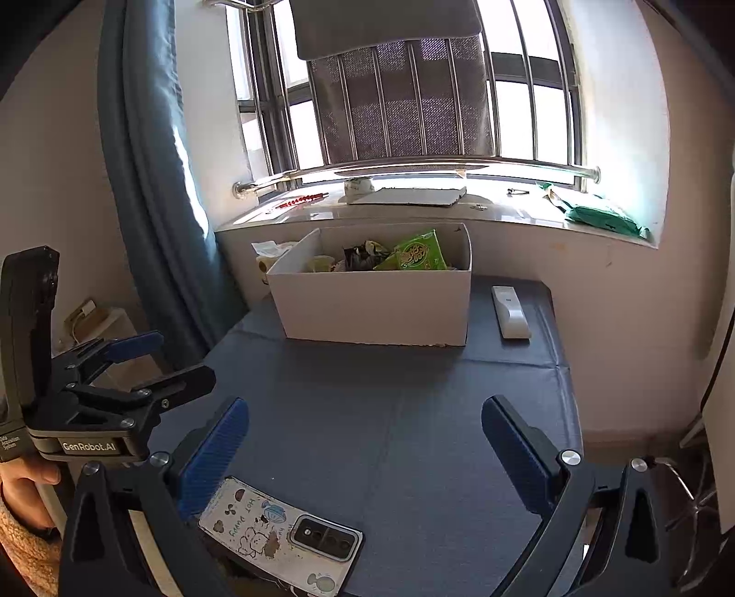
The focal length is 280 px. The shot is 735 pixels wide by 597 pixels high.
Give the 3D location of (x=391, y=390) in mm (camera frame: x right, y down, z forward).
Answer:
(37, 90, 344)

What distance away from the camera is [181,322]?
0.76 metres

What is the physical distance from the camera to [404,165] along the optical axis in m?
0.87

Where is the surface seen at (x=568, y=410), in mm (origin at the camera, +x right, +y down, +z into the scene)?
(249, 113, 261)

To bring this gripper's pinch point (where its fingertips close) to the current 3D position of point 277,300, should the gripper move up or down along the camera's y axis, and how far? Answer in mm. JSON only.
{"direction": "up", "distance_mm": 62}

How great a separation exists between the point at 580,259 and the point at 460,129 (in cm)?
58.3

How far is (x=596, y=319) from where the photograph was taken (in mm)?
489

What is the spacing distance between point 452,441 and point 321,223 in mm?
529

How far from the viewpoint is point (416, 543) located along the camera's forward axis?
18.7 cm

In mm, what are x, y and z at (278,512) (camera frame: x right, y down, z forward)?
(-80, 186, 216)

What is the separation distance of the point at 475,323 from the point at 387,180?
2.490 ft

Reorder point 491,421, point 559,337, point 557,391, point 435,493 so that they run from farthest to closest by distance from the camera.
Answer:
point 559,337 > point 557,391 > point 435,493 > point 491,421

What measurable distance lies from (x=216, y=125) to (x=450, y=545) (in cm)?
113.5

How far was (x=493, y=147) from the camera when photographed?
732 millimetres

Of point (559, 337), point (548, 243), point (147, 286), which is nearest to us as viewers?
point (559, 337)

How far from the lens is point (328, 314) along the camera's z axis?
16.03 inches

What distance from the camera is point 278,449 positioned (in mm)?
289

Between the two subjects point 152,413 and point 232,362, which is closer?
point 152,413

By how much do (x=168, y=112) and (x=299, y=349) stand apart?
0.70 metres

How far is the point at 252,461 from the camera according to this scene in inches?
10.90

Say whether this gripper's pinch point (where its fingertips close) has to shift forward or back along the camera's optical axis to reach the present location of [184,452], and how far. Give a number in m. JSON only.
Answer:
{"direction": "back", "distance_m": 0.061}

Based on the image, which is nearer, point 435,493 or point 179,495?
point 179,495

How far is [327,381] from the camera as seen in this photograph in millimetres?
370

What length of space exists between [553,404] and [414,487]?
0.642 ft

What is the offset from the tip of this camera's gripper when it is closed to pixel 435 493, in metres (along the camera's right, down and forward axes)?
(0.069, 0.132, 0.097)

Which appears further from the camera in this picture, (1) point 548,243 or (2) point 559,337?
(1) point 548,243

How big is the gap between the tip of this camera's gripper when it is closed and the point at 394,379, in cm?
23.6
